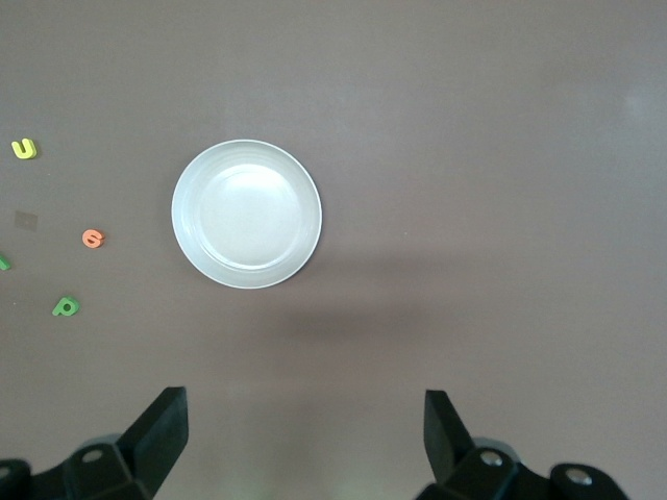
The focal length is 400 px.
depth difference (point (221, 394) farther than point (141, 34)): 8.3 centimeters.
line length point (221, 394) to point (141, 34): 50.7 centimeters.
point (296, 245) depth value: 55.5 centimeters.
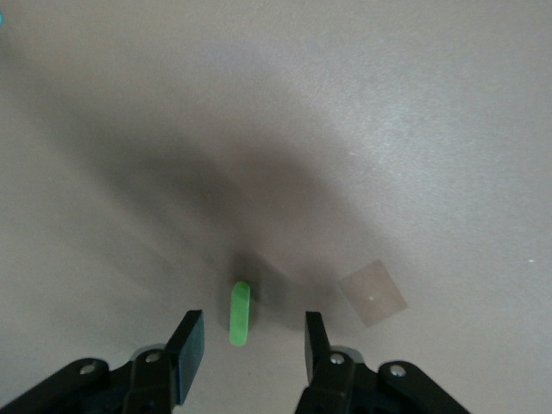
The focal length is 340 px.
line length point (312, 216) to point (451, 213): 6.5 centimeters.
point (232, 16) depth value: 14.6 centimeters.
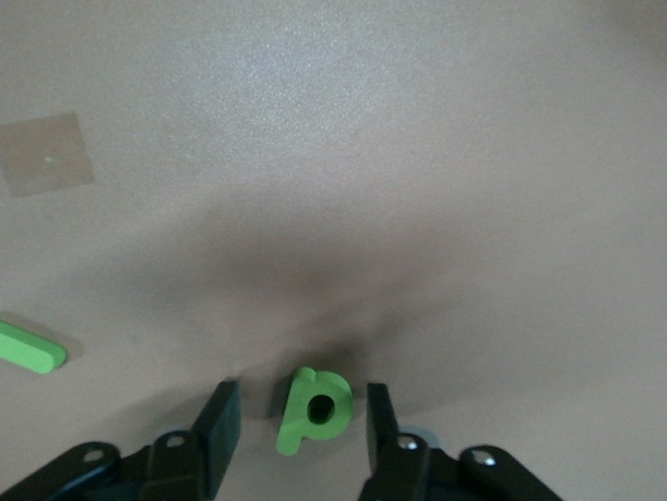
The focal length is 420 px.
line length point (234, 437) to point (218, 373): 2.3 centimeters.
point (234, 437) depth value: 15.2 centimeters.
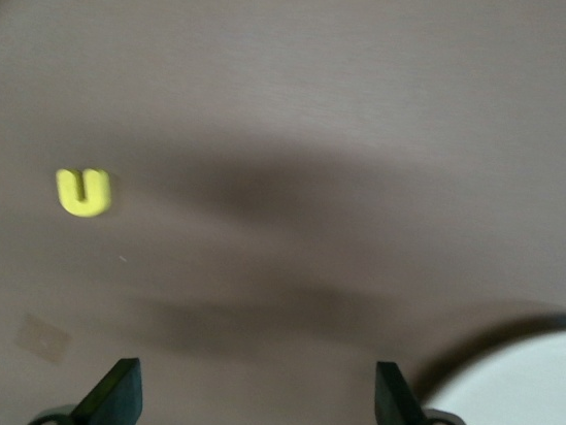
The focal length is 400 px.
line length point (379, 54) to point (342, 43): 1.9 centimeters.
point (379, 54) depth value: 19.9 centimeters.
